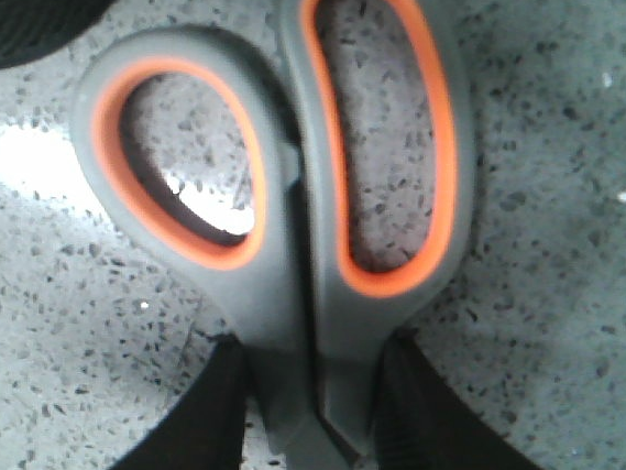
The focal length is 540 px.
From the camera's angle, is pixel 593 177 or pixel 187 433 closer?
pixel 187 433

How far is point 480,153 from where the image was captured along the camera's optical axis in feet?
0.344

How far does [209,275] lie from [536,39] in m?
0.075

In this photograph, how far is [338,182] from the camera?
0.100 metres

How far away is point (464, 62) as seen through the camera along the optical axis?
100 millimetres

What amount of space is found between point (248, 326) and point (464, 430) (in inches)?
1.81

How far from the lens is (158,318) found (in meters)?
0.120

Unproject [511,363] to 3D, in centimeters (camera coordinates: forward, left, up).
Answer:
(11.6, -4.2, -2.7)

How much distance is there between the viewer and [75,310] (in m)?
0.121

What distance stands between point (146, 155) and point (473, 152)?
0.210 feet

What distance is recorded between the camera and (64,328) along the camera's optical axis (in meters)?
0.122

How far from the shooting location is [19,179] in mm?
114

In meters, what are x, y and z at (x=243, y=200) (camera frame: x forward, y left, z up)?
(0.110, 0.014, 0.007)

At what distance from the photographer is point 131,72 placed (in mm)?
97

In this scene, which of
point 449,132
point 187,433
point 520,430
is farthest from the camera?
point 520,430

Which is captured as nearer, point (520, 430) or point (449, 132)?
point (449, 132)

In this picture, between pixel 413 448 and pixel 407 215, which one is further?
pixel 407 215

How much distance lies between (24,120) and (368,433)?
0.095 meters

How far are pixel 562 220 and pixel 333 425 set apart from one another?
0.201 ft

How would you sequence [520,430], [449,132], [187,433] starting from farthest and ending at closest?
1. [520,430]
2. [449,132]
3. [187,433]

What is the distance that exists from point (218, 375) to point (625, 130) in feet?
0.286

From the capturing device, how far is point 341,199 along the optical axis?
101 mm

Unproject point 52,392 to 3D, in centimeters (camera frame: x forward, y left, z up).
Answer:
(12.8, 6.1, -3.7)
